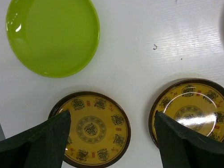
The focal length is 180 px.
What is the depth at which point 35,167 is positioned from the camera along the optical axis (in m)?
0.09

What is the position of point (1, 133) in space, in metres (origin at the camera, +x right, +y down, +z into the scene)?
(-0.226, 0.101, 0.359)

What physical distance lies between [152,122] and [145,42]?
13.8 cm

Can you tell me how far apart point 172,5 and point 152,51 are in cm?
7.9

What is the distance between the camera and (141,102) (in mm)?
309

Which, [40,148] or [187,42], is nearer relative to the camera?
[40,148]

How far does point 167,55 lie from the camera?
0.29 metres

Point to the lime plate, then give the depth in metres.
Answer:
[52, 28], 0.295 metres

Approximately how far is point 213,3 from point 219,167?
0.978 ft

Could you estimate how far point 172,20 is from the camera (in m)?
0.28

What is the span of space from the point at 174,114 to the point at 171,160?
0.718 ft

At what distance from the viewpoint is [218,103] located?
0.29 m

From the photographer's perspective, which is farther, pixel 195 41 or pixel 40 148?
pixel 195 41

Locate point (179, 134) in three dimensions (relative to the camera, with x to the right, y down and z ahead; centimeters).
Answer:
(3.6, 2.7, 9.0)

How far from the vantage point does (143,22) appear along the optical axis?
287 millimetres

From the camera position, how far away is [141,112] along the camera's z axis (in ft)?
1.02

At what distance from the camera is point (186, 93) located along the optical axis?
0.969ft
